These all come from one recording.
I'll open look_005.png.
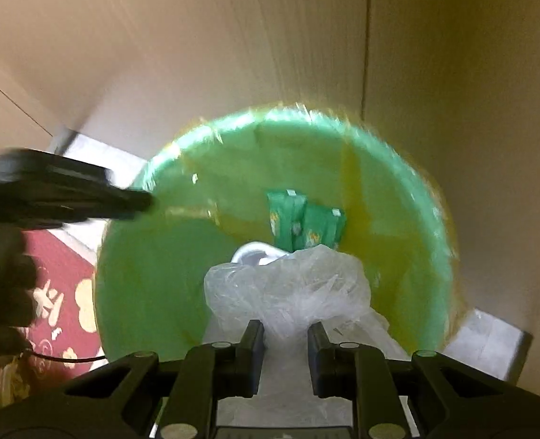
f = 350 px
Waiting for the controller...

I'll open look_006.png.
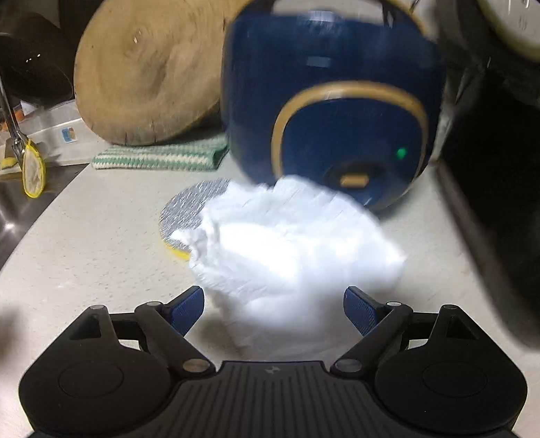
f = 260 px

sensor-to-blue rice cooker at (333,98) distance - 14.2 cm
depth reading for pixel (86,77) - 33.7 cm
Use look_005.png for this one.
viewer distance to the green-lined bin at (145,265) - 36.7 cm
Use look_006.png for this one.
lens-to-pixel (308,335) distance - 13.4 cm
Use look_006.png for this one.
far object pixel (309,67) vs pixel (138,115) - pixel (138,115)
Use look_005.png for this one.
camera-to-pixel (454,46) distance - 18.3 cm
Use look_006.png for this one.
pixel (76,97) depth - 36.2 cm
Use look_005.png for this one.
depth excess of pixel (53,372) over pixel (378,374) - 74.6 cm
